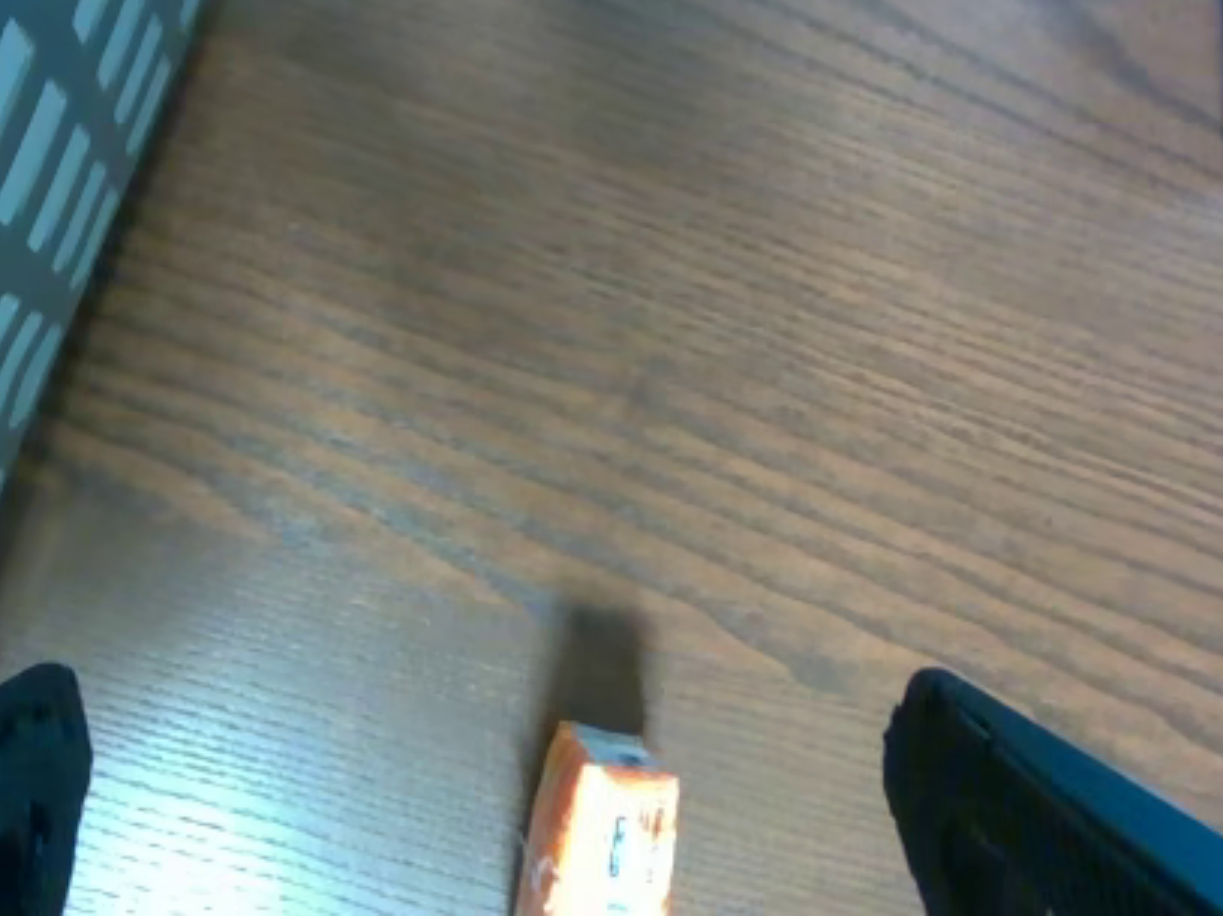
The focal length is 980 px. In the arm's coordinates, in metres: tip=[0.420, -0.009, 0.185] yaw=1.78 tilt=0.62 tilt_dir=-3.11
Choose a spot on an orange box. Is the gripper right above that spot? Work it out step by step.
Orange box: at (599, 857)
Spot straight below the gripper: (392, 594)
Offset right in the picture ≈ 0.048 m
Offset up in the picture ≈ -0.058 m
Picture right, in the arm's axes = (cos(yaw), sin(yaw)) = (cos(1.78), sin(1.78)) = (-0.208, 0.978)
Picture up, in the arm's axes = (-sin(yaw), cos(yaw)) = (-0.978, -0.208)
Move = offset right * picture right + offset up * picture up = 0.048 * (-0.208, 0.978) + (-0.058) * (-0.978, -0.208) = (0.047, 0.059) m
Goal = tip + move = (0.420, -0.009) + (0.047, 0.059) = (0.467, 0.050) m
Length of the move = sqrt(0.047^2 + 0.059^2) = 0.075 m
Lined up (within 0.02 m)? 0.075 >= 0.02, so no
